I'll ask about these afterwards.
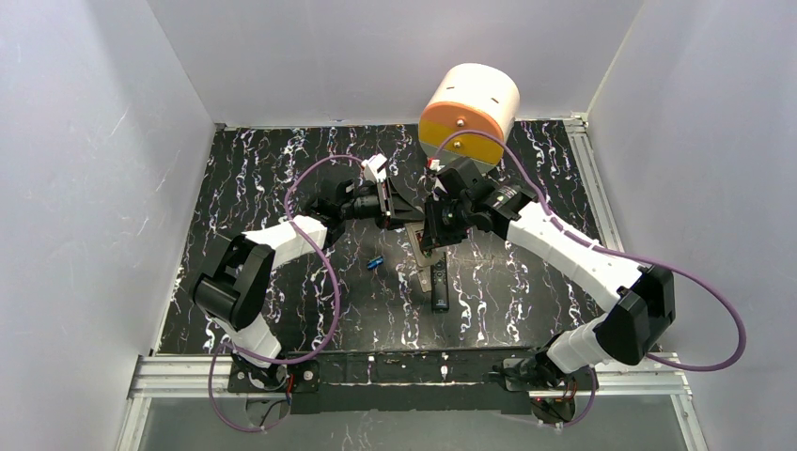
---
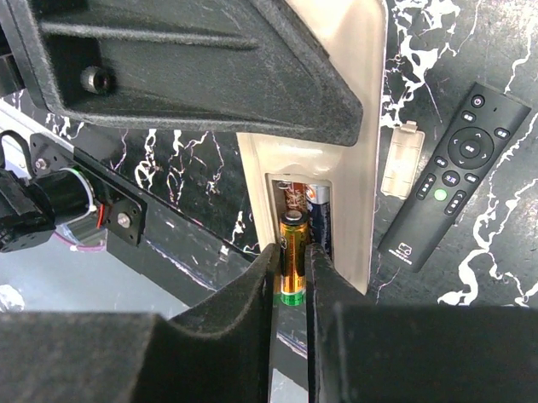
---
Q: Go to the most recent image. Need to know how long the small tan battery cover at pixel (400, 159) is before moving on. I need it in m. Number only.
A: 0.061
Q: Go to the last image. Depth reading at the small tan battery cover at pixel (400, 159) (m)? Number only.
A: 0.292
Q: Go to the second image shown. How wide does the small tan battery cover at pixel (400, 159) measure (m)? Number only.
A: 0.024
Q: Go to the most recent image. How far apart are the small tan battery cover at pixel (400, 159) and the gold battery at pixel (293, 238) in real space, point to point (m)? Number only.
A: 0.179
